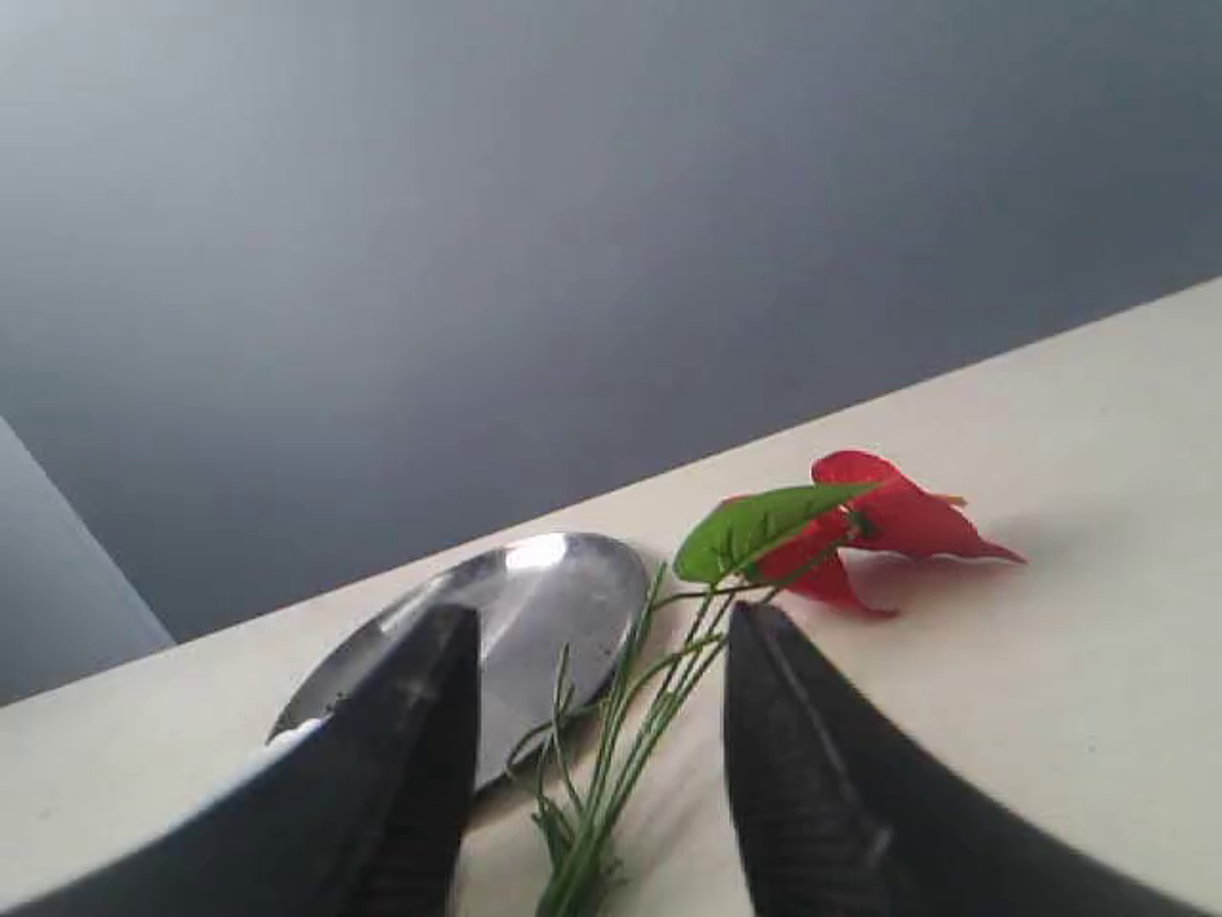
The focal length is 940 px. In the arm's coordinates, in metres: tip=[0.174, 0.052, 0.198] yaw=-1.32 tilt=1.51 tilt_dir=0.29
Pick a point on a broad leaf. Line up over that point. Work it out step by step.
Broad leaf: at (757, 524)
Where the gripper would land: below the image
Offset right in the image ≈ 0.002 m
Offset up in the image ≈ 0.289 m
Image right, in the arm's axes = (cos(yaw), sin(yaw)) = (cos(-1.32), sin(-1.32)) = (0.248, -0.969)
Image up, in the arm's axes = (-sin(yaw), cos(yaw)) = (0.969, 0.248)
Move = offset right × image right + offset up × image up = 0.002 × (0.248, -0.969) + 0.289 × (0.969, 0.248) = (0.281, 0.070) m
Goal = tip + move = (0.174, 0.052) + (0.281, 0.070) = (0.455, 0.122) m
Length of the move = √(0.281² + 0.070²) = 0.290 m
Lined up to begin with (within 0.02 m)? 0.290 ≥ 0.02, so no
